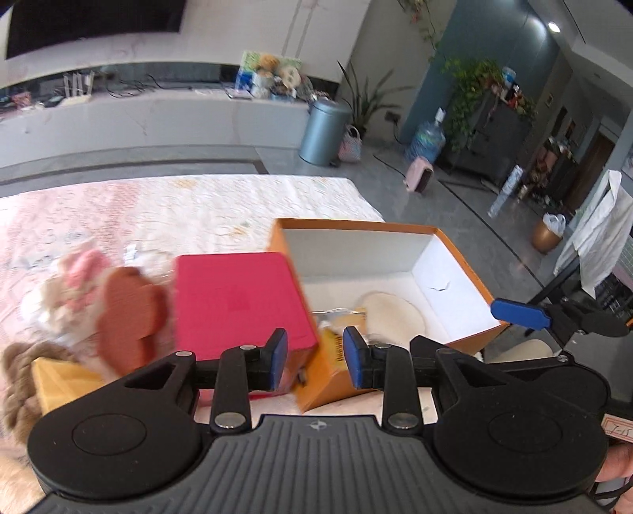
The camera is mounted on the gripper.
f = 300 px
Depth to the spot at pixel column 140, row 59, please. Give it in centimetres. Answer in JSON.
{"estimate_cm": 122}
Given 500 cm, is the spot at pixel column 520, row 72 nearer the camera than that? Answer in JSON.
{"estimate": true}
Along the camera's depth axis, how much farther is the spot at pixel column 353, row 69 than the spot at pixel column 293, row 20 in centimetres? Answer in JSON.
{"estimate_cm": 43}
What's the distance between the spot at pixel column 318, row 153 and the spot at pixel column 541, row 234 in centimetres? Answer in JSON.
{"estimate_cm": 199}
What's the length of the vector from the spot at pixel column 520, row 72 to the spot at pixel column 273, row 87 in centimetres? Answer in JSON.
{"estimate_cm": 291}
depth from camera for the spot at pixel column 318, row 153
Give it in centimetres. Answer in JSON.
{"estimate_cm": 178}
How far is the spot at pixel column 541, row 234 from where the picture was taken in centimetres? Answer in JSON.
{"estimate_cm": 202}
